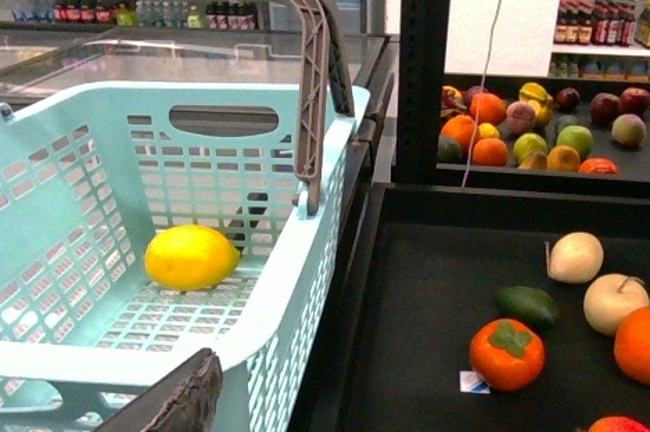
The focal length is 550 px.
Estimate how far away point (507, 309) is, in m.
0.76
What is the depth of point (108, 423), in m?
0.07
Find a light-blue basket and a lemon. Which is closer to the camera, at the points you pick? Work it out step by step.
Light-blue basket: pixel (31, 375), depth ≈ 18.6 cm
Lemon: pixel (193, 256), depth ≈ 50.9 cm
Comparison: 18.6 < 50.9
Closer to the camera: light-blue basket
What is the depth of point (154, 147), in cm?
53.4
